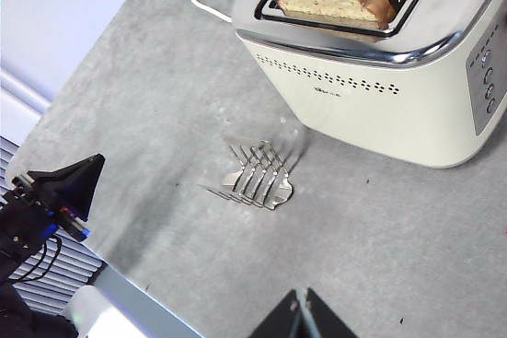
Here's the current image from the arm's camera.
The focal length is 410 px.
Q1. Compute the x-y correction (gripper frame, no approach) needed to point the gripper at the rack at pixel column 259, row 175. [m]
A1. Left 0.057 m; down 0.072 m

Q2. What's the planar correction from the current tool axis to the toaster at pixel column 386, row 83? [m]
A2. Right 0.067 m; up 0.053 m

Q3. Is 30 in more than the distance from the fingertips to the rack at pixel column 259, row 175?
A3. Yes

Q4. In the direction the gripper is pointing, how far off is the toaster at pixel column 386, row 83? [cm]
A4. 24.5 cm

